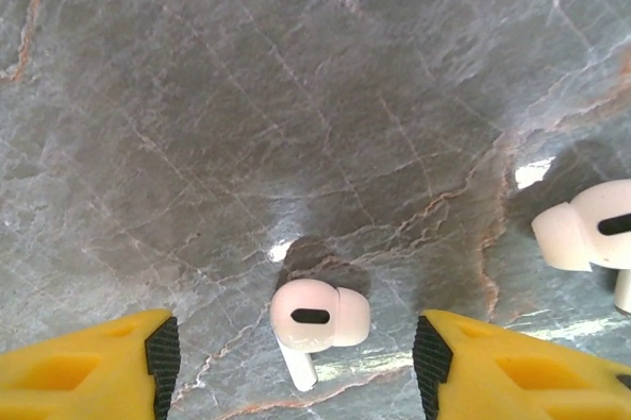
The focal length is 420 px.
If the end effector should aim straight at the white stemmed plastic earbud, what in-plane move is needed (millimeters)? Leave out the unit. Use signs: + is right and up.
(4, 7)
